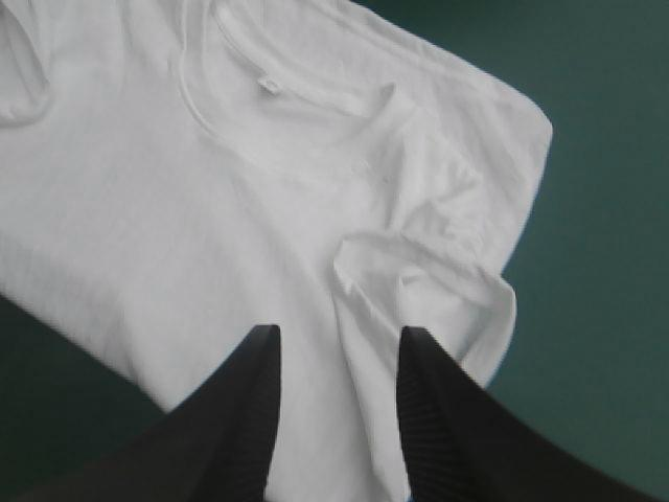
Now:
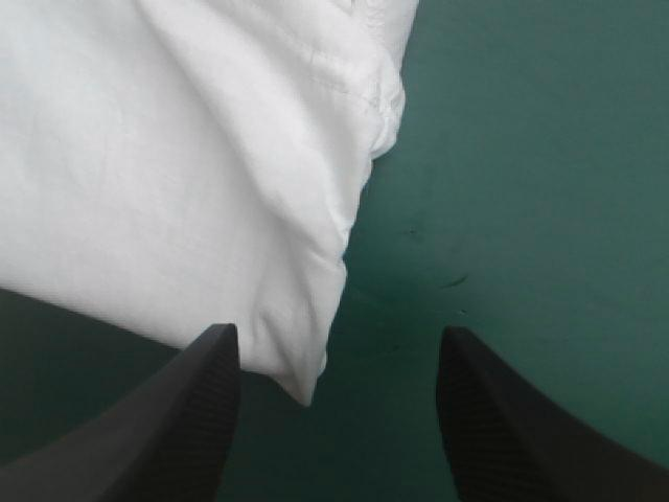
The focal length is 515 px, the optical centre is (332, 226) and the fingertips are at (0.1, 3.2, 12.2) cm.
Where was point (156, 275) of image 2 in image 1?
[292, 466]
